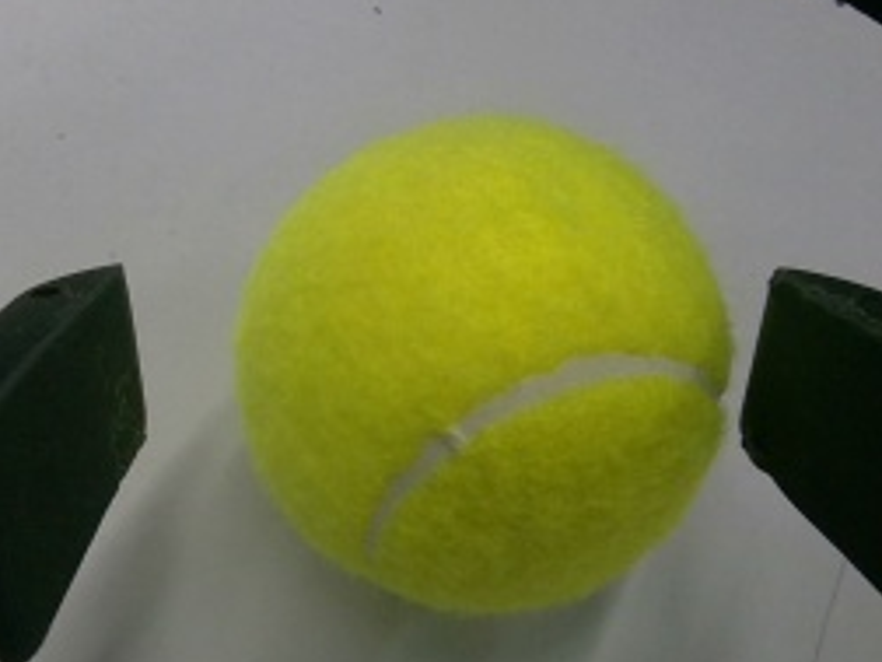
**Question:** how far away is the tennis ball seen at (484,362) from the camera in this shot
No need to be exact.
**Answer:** about 8 centimetres

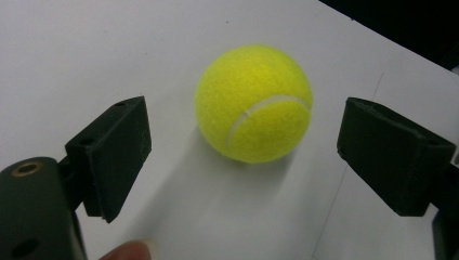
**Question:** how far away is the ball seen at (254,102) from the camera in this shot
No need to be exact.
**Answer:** about 11 centimetres

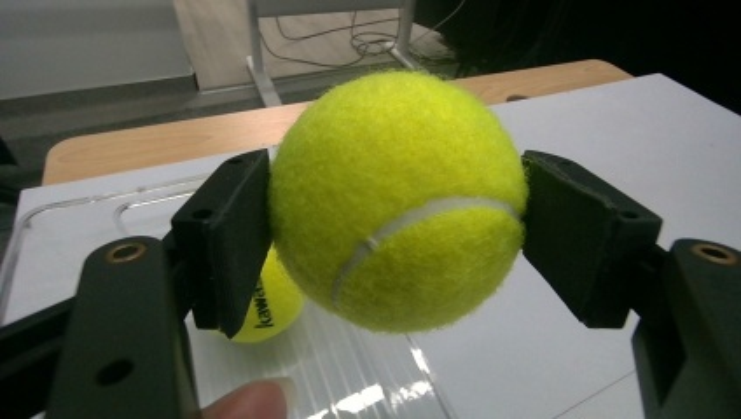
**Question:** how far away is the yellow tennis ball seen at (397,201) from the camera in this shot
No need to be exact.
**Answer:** about 7 centimetres

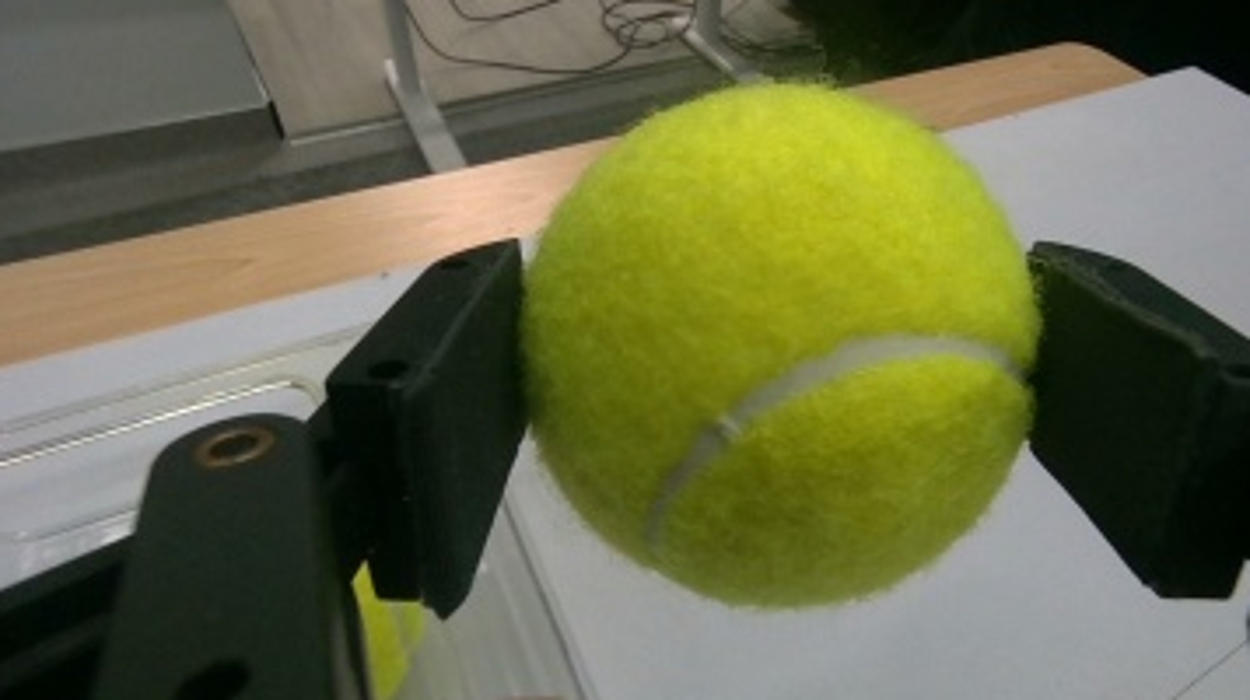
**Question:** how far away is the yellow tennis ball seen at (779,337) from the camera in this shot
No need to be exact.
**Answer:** about 7 centimetres

